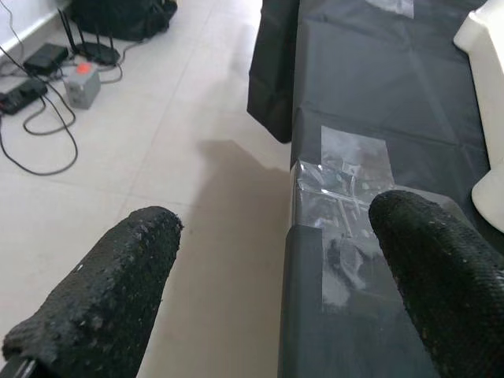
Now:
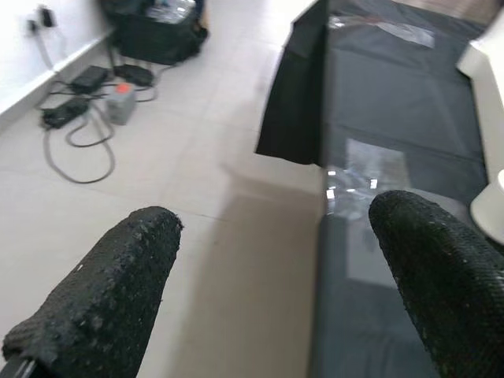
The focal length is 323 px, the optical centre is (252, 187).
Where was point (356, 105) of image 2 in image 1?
[331, 86]
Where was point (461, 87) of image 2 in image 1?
[446, 62]
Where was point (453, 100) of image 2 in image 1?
[437, 77]
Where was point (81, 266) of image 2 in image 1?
on the gripper
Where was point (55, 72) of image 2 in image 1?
[4, 51]
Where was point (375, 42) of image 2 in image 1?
[351, 13]
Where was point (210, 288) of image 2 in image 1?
[187, 281]
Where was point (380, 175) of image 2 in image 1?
[360, 169]
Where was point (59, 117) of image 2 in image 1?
[13, 102]
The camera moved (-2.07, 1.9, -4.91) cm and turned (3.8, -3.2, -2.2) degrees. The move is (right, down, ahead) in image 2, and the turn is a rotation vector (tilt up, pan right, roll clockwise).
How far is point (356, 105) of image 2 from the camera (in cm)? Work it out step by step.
Same point in image 1: (331, 86)
Lens distortion: small
Without the rotation = (331, 86) rotated by (-3.8, 3.2, 2.2) degrees = (352, 111)
Parallax in y = 111 - 105 = 6 px, too small to triangulate
Estimated depth ~ 40.7 cm
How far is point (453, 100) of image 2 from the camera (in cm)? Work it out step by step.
Same point in image 1: (437, 77)
Lens distortion: small
Without the rotation = (437, 77) rotated by (-3.8, 3.2, 2.2) degrees = (462, 105)
Parallax in x = 462 - 453 = 9 px, too small to triangulate
Estimated depth ~ 44.9 cm
